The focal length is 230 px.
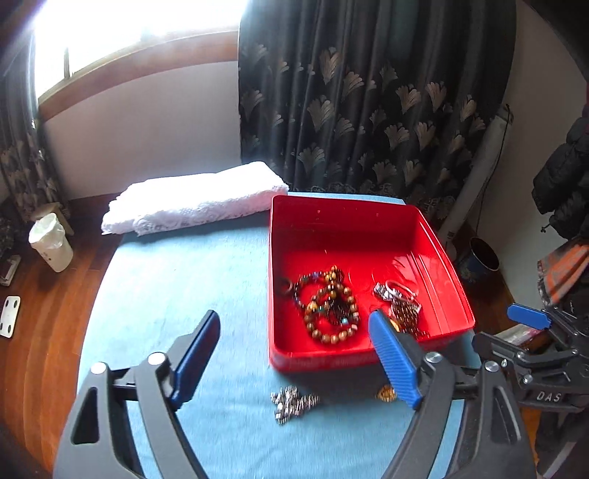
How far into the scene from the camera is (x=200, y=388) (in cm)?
19.6

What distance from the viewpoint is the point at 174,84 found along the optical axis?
0.652 metres

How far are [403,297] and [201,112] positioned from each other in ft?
3.184

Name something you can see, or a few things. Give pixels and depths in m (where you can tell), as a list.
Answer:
- white bin [52,243]
- folded white towel [195,203]: 0.337 m
- blue cloth-covered table [184,280]: 0.284 m
- dark curtain [368,92]: 0.665 m
- red tray [353,217]: 0.360 m
- bangle [398,293]

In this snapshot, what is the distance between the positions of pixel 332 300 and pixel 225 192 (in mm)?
243

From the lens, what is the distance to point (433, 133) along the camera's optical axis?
30.33 inches

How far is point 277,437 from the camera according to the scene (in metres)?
0.170

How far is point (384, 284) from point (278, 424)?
23.9 centimetres

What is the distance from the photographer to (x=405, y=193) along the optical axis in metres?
1.016

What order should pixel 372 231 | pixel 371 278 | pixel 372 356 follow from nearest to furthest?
pixel 372 356 → pixel 371 278 → pixel 372 231

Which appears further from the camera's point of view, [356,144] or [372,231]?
[356,144]

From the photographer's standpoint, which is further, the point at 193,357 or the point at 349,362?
the point at 349,362

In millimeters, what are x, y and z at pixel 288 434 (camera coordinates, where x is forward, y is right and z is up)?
(174, -6, -187)

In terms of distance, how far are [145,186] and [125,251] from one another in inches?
5.76

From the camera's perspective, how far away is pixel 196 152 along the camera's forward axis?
0.901 meters

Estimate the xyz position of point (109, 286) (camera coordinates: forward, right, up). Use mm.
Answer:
(256, -283, -55)

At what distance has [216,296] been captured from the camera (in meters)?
0.276

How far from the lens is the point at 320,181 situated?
0.920m
